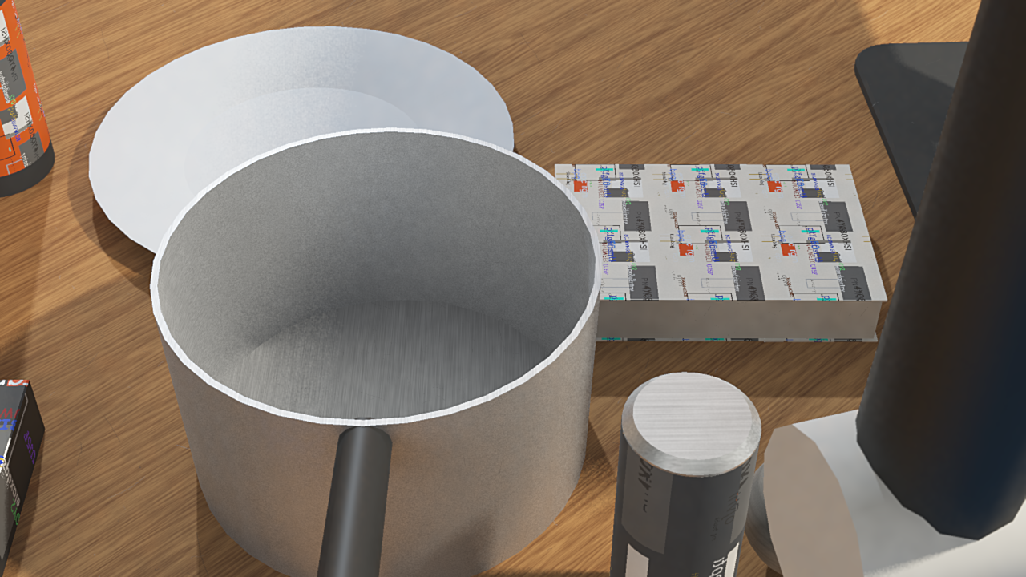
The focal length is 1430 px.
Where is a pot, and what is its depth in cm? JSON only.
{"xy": [382, 331], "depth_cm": 76.2}
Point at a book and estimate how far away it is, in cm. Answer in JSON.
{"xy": [729, 252], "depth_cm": 77.0}
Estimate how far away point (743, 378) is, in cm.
74.2
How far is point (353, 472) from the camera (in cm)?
53.8
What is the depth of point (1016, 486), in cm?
37.9
